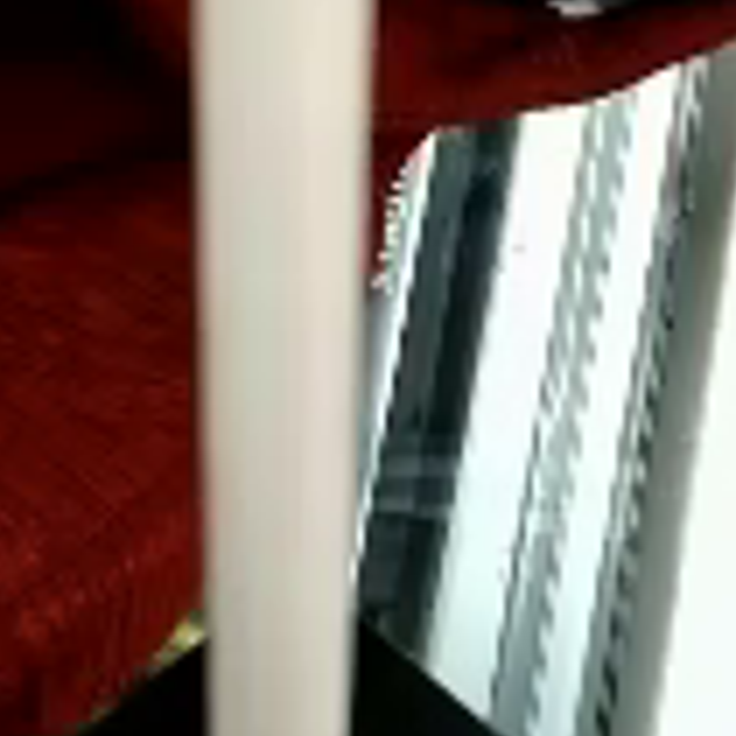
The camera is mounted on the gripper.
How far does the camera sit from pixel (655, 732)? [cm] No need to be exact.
Its depth is about 31 centimetres.
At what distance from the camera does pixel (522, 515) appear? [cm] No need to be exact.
The camera is 30 centimetres from pixel (522, 515).
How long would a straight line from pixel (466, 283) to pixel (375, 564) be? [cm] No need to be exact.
5 centimetres
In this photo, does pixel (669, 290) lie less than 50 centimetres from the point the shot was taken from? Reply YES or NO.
YES
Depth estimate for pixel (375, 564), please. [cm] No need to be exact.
Roughly 29 centimetres.
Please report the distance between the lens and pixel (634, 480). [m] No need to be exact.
0.31 metres or so.
